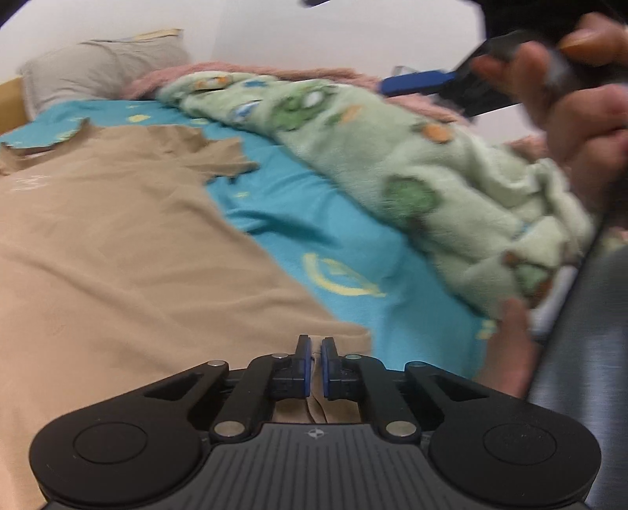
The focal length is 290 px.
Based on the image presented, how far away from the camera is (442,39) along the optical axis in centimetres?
51.7

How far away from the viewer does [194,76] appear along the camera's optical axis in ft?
1.92

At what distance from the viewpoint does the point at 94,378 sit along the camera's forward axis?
0.12 m

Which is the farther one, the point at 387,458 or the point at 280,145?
the point at 280,145

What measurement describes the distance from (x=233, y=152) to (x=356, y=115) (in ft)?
0.70

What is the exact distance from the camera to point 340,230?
33.2 centimetres

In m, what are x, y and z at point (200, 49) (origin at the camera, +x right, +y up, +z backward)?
(-0.542, 1.054, -0.982)

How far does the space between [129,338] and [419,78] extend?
0.26 meters

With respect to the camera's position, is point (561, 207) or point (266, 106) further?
point (266, 106)

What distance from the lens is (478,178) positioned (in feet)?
0.98

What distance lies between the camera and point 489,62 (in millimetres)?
108

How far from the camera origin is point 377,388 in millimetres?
80

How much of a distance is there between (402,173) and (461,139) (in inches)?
3.90

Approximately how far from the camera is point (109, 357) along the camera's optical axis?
0.13 metres

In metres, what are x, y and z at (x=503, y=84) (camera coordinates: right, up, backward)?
(0.102, 0.104, -0.110)

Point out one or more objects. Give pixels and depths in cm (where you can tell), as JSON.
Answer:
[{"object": "tan T-shirt", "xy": [118, 243], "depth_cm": 19.7}, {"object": "teal bed sheet", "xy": [314, 220]}]

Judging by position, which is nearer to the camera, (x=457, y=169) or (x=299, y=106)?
(x=457, y=169)

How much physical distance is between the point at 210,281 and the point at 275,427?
157 millimetres
